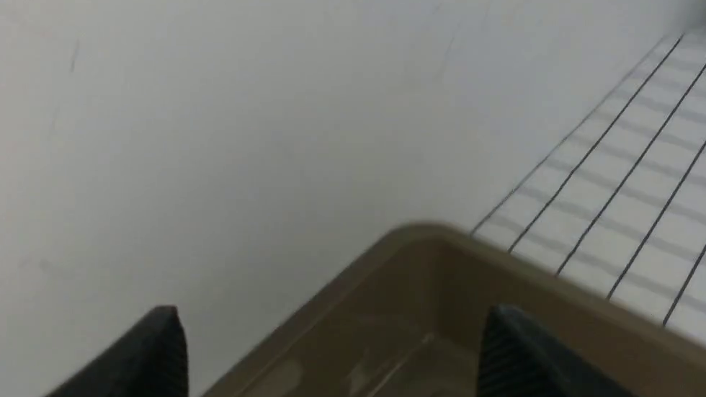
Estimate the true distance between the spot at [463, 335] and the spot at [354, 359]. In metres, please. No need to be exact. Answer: Close to 0.08 metres.
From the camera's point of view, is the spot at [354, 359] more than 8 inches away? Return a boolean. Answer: true
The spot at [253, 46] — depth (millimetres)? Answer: 255 millimetres from the camera.
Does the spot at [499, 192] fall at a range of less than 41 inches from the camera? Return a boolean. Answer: true
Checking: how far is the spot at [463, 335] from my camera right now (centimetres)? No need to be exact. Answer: Roughly 46 centimetres.
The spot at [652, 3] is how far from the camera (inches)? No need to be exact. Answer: The camera is 25 inches from the spot at [652, 3].
